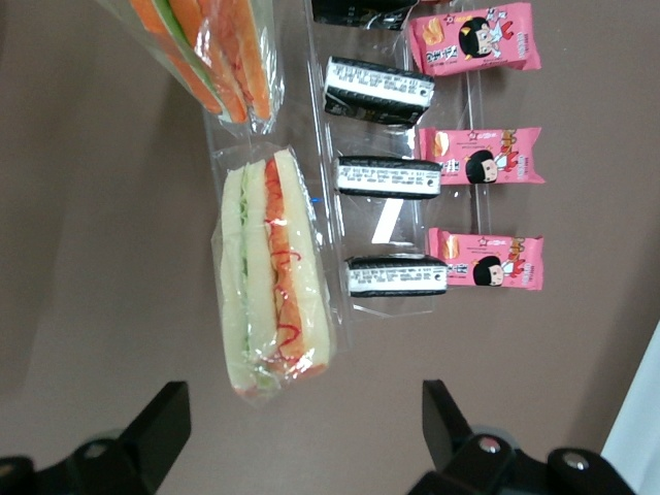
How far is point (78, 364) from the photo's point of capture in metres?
0.425

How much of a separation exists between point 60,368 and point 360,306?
33.1cm

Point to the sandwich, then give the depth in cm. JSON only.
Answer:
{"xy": [273, 299], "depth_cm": 19.4}

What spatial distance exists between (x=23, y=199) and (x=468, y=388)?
52.0cm

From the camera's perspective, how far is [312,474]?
0.463 metres

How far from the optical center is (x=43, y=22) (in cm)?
37.8

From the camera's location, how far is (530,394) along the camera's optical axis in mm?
465

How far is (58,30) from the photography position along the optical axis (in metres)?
0.379

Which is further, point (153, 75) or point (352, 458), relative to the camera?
point (352, 458)

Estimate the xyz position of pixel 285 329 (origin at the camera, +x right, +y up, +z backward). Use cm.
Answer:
(-2.3, -3.7, -18.3)

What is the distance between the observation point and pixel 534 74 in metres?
0.414

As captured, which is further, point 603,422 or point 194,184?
point 603,422

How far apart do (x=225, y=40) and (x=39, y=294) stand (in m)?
0.371

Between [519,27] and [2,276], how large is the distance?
0.555 metres

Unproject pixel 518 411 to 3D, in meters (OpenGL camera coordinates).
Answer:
(0.218, -0.194, -0.467)

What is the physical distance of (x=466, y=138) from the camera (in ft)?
1.156

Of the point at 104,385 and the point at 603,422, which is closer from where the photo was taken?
the point at 104,385

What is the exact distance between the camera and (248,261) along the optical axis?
21.1cm
